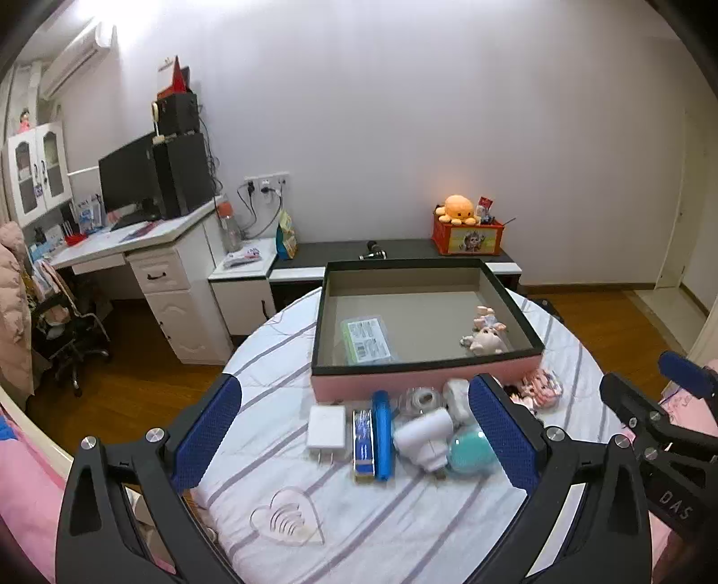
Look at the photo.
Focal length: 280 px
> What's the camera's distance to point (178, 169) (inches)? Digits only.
36.6
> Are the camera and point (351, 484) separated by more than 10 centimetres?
yes
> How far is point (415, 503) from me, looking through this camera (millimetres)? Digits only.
196
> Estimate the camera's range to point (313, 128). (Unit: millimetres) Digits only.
1132
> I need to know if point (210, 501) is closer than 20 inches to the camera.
yes
